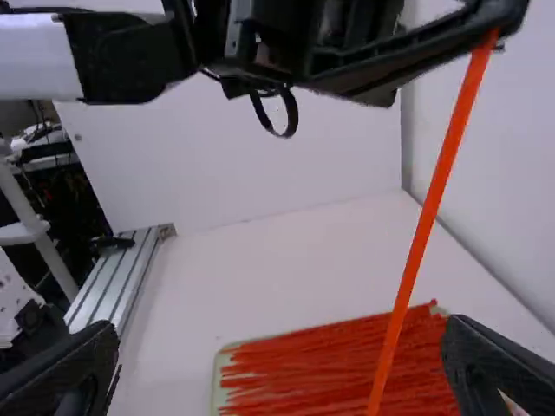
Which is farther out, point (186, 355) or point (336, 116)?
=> point (336, 116)
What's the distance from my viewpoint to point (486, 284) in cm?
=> 57.8
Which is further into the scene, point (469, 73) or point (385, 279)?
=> point (385, 279)
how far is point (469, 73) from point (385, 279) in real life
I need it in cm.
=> 55.3
